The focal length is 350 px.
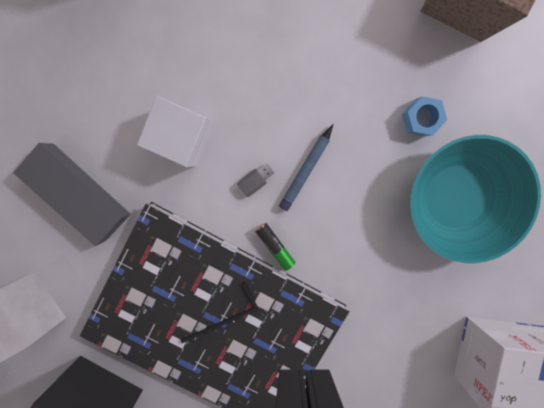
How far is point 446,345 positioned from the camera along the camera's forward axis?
1.214 feet

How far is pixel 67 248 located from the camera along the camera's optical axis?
1.180 feet

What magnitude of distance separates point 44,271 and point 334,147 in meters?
0.32

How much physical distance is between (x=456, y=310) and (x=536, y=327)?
0.08 metres

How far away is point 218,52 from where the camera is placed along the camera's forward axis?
0.33 metres

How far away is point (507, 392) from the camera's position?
1.016ft

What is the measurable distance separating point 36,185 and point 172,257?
14.2 centimetres

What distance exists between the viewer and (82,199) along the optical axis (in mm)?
330

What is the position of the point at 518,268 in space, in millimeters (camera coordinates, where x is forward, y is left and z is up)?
(358, -251, -65)

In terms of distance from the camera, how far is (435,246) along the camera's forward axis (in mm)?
325

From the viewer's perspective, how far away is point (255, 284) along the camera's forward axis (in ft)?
1.14

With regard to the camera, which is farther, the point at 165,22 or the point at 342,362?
the point at 342,362

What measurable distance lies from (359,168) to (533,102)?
0.573ft

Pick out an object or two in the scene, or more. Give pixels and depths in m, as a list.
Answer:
- block (71, 193): 0.330 m
- battery (275, 246): 0.343 m
- hex key (228, 320): 0.347 m
- nut (434, 113): 0.330 m
- pen (306, 169): 0.336 m
- book (199, 293): 0.348 m

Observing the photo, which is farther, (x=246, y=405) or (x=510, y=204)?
(x=246, y=405)

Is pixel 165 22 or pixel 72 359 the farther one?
pixel 72 359

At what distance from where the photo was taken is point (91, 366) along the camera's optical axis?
14.51 inches

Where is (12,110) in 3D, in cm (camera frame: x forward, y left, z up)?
(34.2, 25.2, 9.0)
